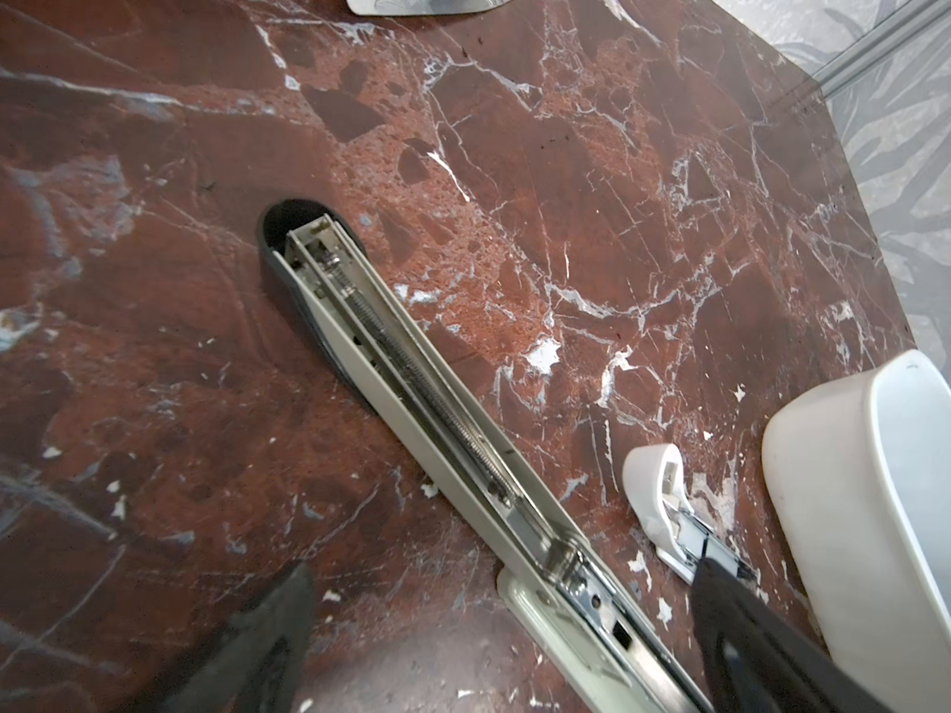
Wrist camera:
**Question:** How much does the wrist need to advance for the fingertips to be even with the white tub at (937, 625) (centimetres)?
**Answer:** Moving straight along its axis, the tool tip reaches the level of the white tub at (937, 625) after 4.7 cm.

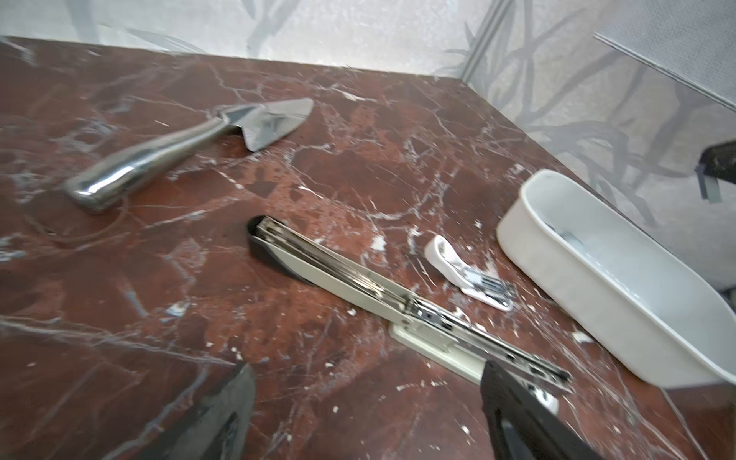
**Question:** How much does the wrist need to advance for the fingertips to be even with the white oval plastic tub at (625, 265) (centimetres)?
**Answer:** Moving straight along its axis, the tool tip reaches the level of the white oval plastic tub at (625, 265) after 22.8 cm.

